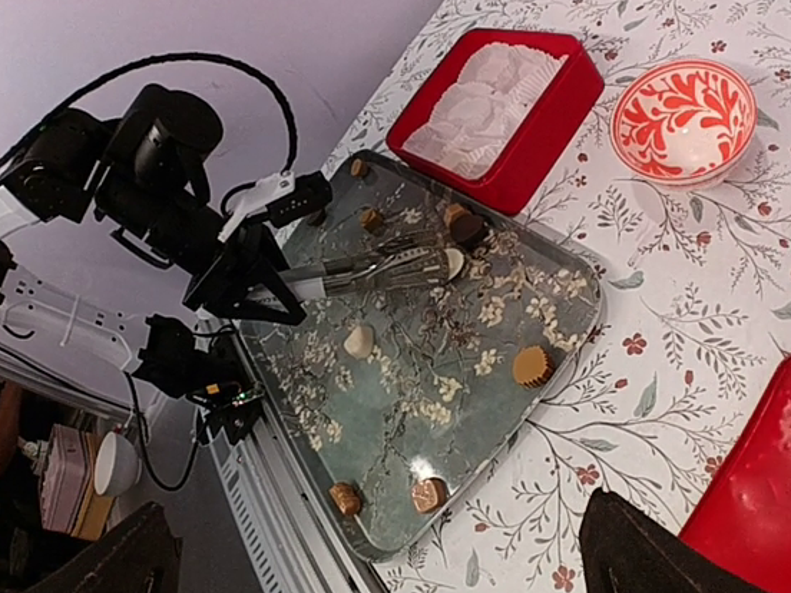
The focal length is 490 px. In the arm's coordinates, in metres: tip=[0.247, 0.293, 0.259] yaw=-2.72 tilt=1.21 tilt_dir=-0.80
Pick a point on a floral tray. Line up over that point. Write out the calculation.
Floral tray: at (430, 407)
Where the gripper would land: (650, 537)
Error right in the image ≈ -0.157 m
Error up in the image ≈ 0.141 m
Image right, in the arm's axes = (cos(yaw), sin(yaw)) = (cos(-2.72), sin(-2.72)) = (-0.912, -0.409)
Image up, in the arm's axes = (-sin(yaw), cos(yaw)) = (0.409, -0.912)
Move = error right · image right + error up · image up = -0.157 · (-0.912, -0.409) + 0.141 · (0.409, -0.912) = (0.201, -0.064) m
New position = tip + move = (0.247, 0.293) + (0.201, -0.064) = (0.448, 0.229) m
Distance to move = √(0.201² + (-0.064)²) = 0.211 m
Lined up before the move (within 0.02 m)? 0.211 ≥ 0.02, so no
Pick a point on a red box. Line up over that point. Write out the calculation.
Red box: at (538, 142)
Where the gripper would land: (650, 537)
Error right in the image ≈ 0.008 m, ignoring height (the point only appears left of the landing spot because of the viewpoint)
Error up in the image ≈ 0.325 m
Image right, in the arm's axes = (cos(yaw), sin(yaw)) = (cos(-2.72), sin(-2.72)) = (-0.912, -0.409)
Image up, in the arm's axes = (-sin(yaw), cos(yaw)) = (0.409, -0.912)
Move = error right · image right + error up · image up = 0.008 · (-0.912, -0.409) + 0.325 · (0.409, -0.912) = (0.126, -0.300) m
New position = tip + move = (0.247, 0.293) + (0.126, -0.300) = (0.373, -0.007) m
Distance to move = √(0.126² + (-0.300)²) = 0.325 m
Lined up before the move (within 0.02 m)? 0.325 ≥ 0.02, so no
